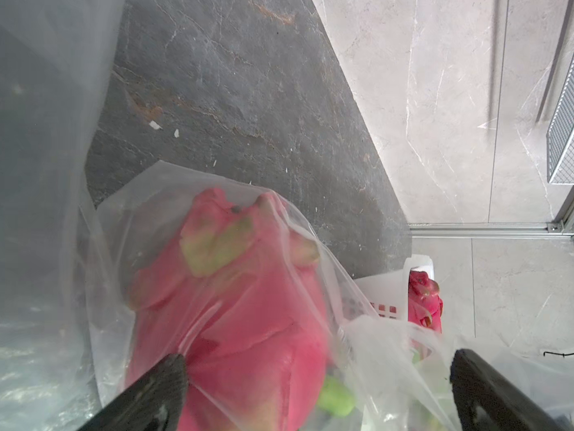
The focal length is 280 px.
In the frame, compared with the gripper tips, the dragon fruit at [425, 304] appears higher.
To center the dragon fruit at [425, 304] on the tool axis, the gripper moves 148 millimeters right and 191 millimeters down.
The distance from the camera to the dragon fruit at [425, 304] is 384 millimeters.
